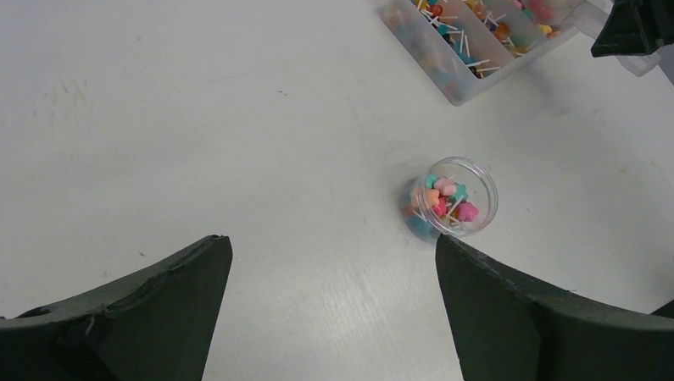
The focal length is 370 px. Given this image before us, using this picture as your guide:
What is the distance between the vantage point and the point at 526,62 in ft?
1.707

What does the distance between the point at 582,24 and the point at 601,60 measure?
103 mm

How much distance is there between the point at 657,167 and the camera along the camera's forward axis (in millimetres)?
523

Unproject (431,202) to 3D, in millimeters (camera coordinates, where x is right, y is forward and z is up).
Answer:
(98, 385, -13)

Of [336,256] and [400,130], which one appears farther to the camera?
[400,130]

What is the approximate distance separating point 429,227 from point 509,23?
33.3cm

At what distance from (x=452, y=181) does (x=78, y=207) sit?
0.386 metres

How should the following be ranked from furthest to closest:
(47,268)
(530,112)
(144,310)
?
(530,112) → (47,268) → (144,310)

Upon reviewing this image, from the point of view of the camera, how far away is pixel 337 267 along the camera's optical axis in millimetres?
386

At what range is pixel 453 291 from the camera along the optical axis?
12.7cm

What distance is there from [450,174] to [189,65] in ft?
1.079

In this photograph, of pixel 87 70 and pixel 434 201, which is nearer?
pixel 434 201

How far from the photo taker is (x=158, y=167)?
38.7 cm

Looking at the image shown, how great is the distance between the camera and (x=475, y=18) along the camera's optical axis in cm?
48.1

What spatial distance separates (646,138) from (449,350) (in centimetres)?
44.7

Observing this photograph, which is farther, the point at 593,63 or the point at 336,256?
the point at 593,63

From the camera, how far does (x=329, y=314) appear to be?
1.203 feet

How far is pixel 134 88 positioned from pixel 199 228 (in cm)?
18.2

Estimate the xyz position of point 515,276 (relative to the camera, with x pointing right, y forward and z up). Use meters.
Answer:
(0.048, 0.098, -0.023)

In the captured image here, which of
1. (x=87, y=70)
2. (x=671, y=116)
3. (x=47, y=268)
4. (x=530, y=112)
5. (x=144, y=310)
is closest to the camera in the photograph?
(x=144, y=310)

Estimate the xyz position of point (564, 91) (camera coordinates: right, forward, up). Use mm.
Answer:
(333, 539, 145)

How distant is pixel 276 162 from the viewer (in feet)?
1.358

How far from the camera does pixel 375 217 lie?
0.413 m
